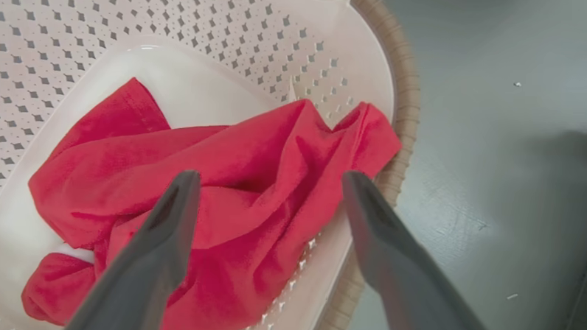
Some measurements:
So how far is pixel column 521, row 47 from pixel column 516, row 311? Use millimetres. about 280 millimetres
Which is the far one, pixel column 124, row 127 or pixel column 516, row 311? pixel column 516, row 311
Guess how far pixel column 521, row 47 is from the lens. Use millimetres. about 399 millimetres
